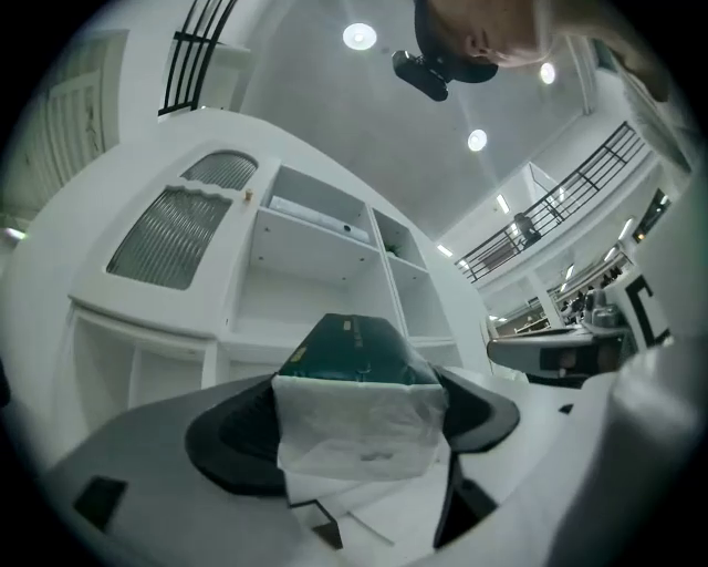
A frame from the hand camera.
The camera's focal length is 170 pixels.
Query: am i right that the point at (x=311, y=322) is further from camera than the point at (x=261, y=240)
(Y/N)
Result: Y.
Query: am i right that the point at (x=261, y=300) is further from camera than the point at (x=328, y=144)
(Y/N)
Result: N.
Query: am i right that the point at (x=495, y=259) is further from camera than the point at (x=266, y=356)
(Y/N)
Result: Y.
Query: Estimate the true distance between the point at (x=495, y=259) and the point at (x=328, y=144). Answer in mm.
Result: 4461 mm.
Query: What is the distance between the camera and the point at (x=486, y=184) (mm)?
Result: 3103 mm.
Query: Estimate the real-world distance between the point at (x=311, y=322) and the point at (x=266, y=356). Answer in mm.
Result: 245 mm.
